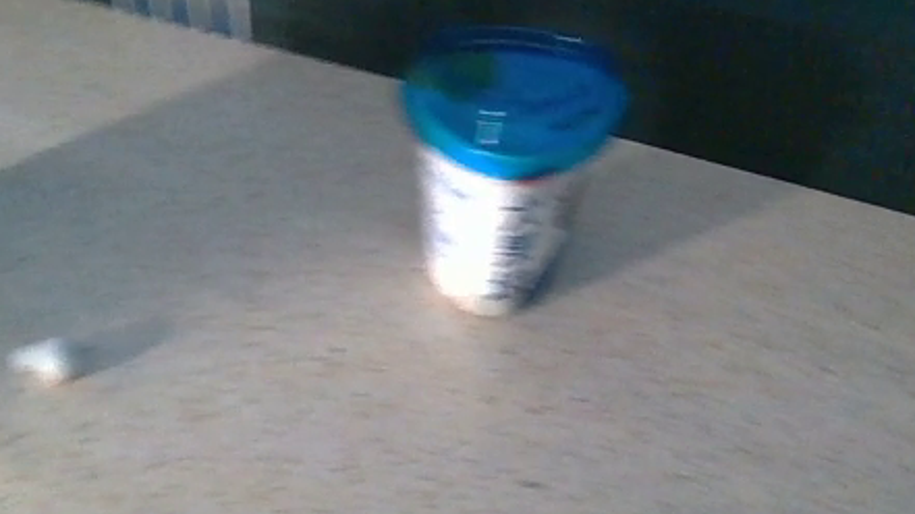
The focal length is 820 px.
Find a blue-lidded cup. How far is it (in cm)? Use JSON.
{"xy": [511, 106], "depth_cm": 33.4}
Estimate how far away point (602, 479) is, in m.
0.322
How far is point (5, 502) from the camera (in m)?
0.299
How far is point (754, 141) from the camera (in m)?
0.495
